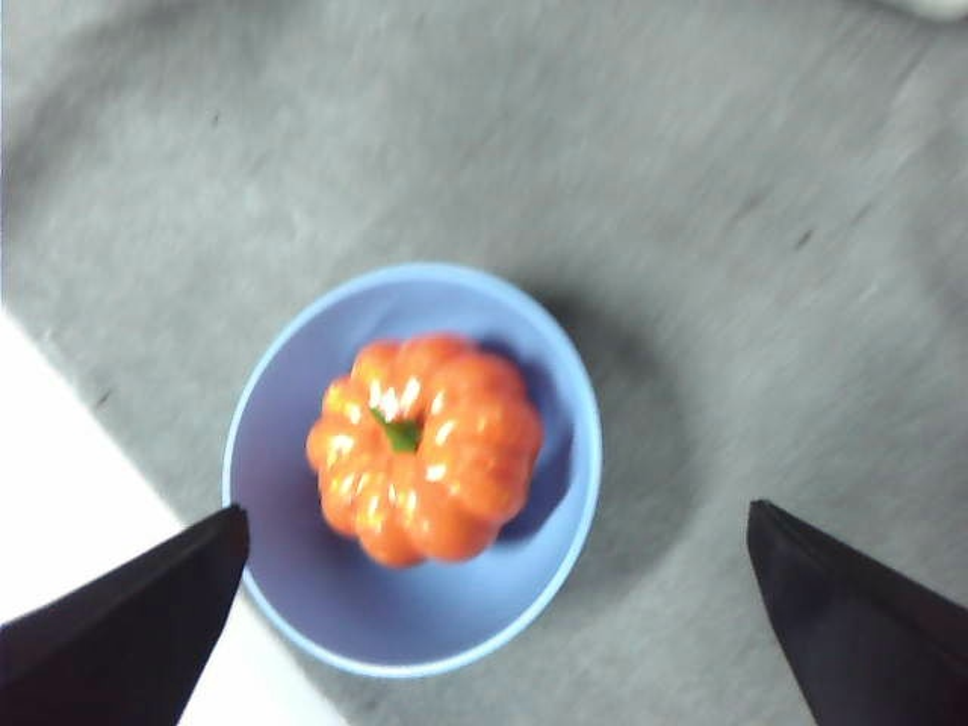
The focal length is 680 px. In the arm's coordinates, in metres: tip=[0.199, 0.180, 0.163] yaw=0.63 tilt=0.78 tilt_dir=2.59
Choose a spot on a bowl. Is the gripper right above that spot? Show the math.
Bowl: at (274, 507)
Spot straight below the gripper: (630, 564)
Offset right in the picture ≈ -0.121 m
Offset up in the picture ≈ 0.019 m
Picture right, in the arm's axes = (cos(yaw), sin(yaw)) = (cos(0.63), sin(0.63)) = (0.808, 0.589)
Picture up, in the arm's axes = (-sin(yaw), cos(yaw)) = (-0.589, 0.808)
Move = offset right × picture right + offset up × picture up = -0.121 × (0.808, 0.589) + 0.019 × (-0.589, 0.808) = (-0.109, -0.056) m
New position = tip + move = (0.199, 0.180) + (-0.109, -0.056) = (0.090, 0.124) m
Distance to move = √((-0.109)² + (-0.056)²) = 0.123 m
Lined up (within 0.02 m)? 0.123 ≥ 0.02, so no
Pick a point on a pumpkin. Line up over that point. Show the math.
Pumpkin: at (425, 445)
Spot straight below the gripper: (630, 564)
Offset right in the picture ≈ -0.052 m
Offset up in the picture ≈ 0.033 m
Picture right, in the arm's axes = (cos(yaw), sin(yaw)) = (cos(0.63), sin(0.63)) = (0.808, 0.589)
Picture up, in the arm's axes = (-sin(yaw), cos(yaw)) = (-0.589, 0.808)
Move = offset right × picture right + offset up × picture up = -0.052 × (0.808, 0.589) + 0.033 × (-0.589, 0.808) = (-0.061, -0.004) m
New position = tip + move = (0.199, 0.180) + (-0.061, -0.004) = (0.138, 0.176) m
Distance to move = √((-0.061)² + (-0.004)²) = 0.061 m
Lined up before moving (within 0.02 m)? 0.061 ≥ 0.02, so no
